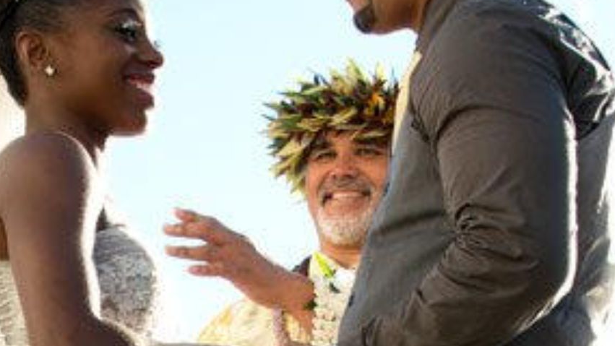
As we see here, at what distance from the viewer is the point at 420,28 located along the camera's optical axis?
2.66 metres

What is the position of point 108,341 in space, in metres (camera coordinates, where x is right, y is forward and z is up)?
(-0.33, 3.01, -0.28)

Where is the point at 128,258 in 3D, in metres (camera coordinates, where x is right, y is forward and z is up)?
(-0.32, 3.31, -0.15)

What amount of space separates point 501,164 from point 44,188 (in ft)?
3.39

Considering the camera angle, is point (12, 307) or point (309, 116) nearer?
point (12, 307)

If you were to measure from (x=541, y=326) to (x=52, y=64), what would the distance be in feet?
4.36

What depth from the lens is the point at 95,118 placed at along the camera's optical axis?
11.1 feet

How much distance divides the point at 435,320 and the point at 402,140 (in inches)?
12.3

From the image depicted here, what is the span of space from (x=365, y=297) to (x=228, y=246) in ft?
3.68

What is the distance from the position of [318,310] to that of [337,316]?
0.18 ft

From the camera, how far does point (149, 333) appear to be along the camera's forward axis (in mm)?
3279

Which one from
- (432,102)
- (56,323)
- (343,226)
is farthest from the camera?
(343,226)

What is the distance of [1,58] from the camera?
11.5 feet

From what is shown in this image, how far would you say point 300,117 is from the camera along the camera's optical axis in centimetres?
478

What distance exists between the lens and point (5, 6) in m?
3.50

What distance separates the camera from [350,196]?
4.69m

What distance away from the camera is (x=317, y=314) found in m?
4.31

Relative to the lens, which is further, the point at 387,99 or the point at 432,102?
the point at 387,99

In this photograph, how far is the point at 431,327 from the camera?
91.6 inches

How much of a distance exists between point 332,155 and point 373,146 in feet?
0.36

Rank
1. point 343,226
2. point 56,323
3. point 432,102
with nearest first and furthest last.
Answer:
point 432,102 < point 56,323 < point 343,226

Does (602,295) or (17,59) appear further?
(17,59)

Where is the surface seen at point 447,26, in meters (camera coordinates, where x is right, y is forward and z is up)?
(0.19, 2.46, 0.19)
